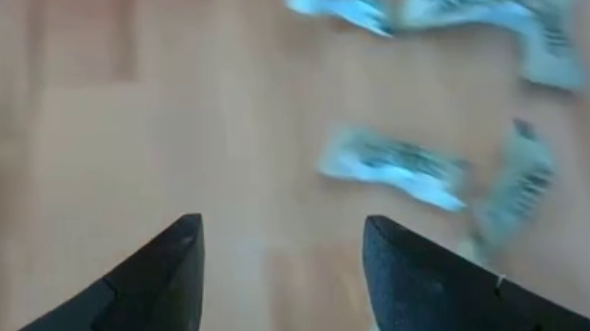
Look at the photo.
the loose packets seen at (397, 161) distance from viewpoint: 20 centimetres
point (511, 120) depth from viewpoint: 22 centimetres
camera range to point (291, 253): 19 centimetres
